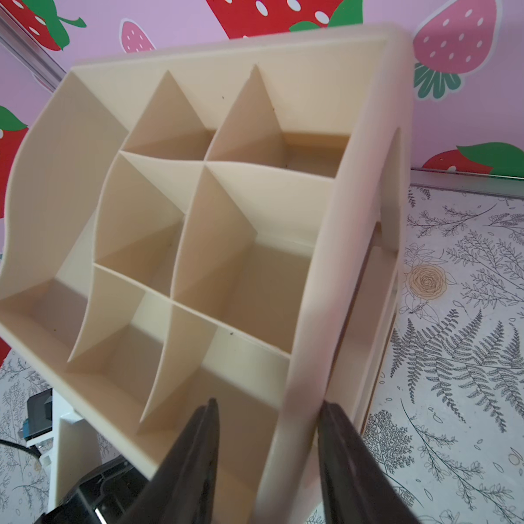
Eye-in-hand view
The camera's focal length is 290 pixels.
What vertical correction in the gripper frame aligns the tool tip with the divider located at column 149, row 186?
Up: 1.9 inches.
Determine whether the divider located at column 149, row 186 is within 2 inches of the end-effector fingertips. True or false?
False.
